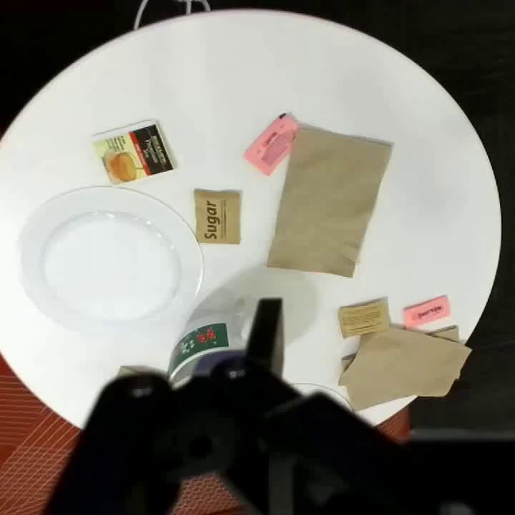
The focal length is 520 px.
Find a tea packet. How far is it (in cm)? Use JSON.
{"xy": [134, 153], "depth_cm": 51.3}
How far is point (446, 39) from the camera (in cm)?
126.4
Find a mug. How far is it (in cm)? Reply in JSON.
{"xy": [204, 340], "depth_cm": 56.2}
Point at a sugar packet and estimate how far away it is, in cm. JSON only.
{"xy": [218, 217], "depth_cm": 56.2}
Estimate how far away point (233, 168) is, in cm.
54.1
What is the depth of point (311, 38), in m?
0.495
